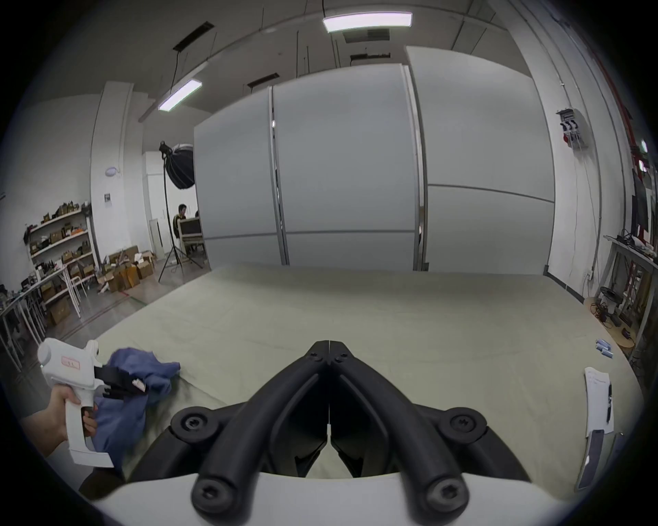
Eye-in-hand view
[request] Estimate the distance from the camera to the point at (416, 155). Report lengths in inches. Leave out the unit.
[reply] 40.6
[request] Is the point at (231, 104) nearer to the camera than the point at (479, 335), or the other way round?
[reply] point at (479, 335)
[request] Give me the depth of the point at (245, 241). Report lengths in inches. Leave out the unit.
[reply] 62.4
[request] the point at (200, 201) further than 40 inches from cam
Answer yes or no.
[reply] Yes.
